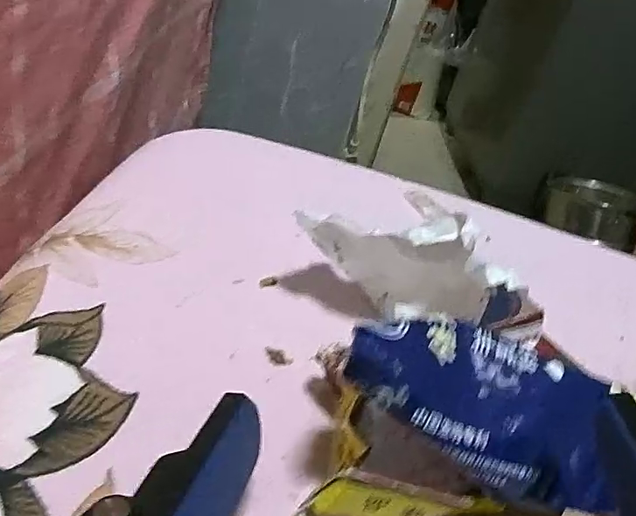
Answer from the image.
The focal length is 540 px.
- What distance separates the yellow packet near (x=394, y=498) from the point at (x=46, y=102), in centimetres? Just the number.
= 22.9
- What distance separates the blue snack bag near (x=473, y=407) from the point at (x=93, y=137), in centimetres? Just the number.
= 27.0
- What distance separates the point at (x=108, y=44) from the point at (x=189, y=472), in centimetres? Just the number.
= 27.0
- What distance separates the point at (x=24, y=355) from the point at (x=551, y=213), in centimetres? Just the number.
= 103.7
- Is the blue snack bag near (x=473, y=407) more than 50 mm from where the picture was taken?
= yes
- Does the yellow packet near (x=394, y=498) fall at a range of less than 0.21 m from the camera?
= yes
